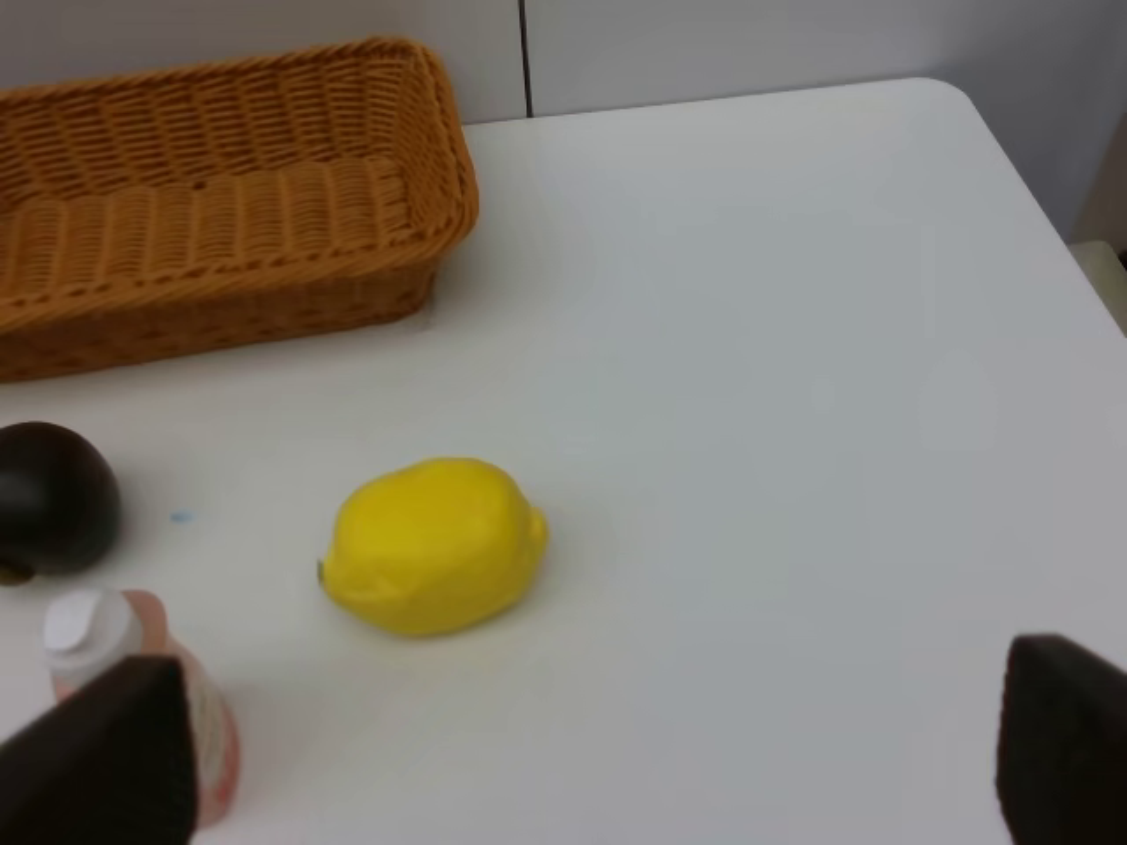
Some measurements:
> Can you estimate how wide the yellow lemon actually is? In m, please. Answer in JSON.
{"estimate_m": 0.088}
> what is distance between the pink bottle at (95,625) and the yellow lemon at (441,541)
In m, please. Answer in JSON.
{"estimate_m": 0.123}
